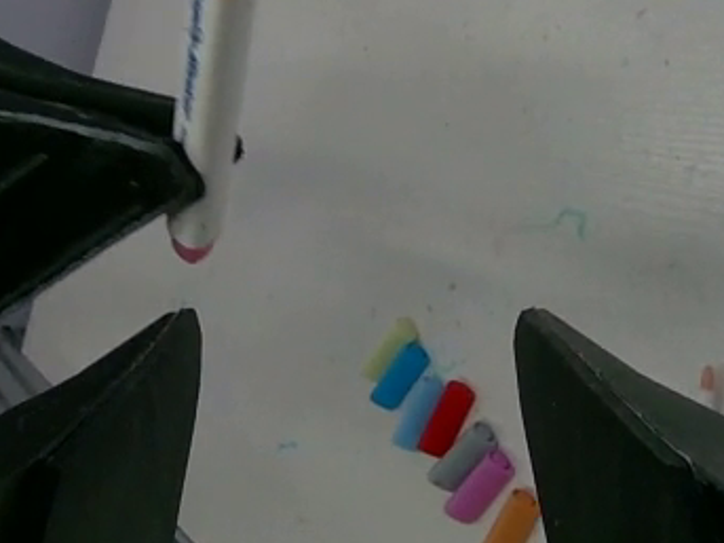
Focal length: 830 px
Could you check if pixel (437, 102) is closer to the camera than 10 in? no
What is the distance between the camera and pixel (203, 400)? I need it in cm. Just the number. 49.8
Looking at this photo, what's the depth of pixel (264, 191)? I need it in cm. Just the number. 47.8
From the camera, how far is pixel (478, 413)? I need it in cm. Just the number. 33.8
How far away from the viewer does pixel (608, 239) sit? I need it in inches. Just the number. 11.9
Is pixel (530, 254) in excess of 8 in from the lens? yes
